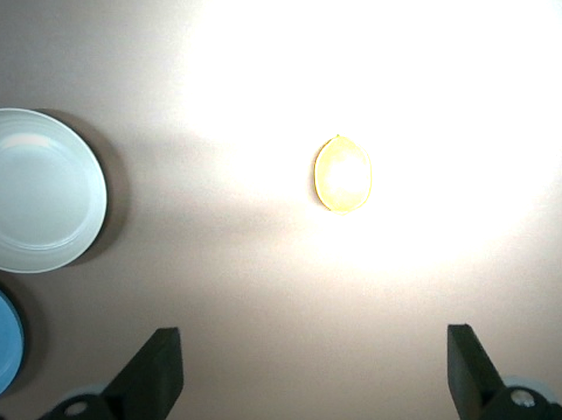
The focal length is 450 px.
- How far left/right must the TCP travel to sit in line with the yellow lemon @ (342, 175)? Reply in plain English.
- To line the gripper up with the yellow lemon @ (342, 175), it needs to move 0.4 inches right.
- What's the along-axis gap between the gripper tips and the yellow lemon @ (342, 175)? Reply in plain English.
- Moving straight along its axis, the tool tip reaches the level of the yellow lemon @ (342, 175) after 13.2 inches.
